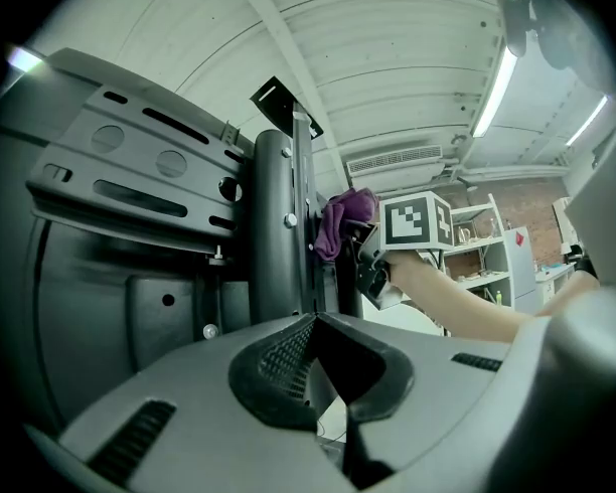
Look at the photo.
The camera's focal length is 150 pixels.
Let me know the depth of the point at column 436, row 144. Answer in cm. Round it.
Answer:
131 centimeters
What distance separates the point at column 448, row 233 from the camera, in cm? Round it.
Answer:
15 centimeters
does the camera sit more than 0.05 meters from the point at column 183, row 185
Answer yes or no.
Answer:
yes
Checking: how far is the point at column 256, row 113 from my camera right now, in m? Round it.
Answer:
1.18 meters
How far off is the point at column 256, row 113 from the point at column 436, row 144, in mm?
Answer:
2125 millimeters
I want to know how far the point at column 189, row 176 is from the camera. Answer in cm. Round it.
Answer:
12 centimeters
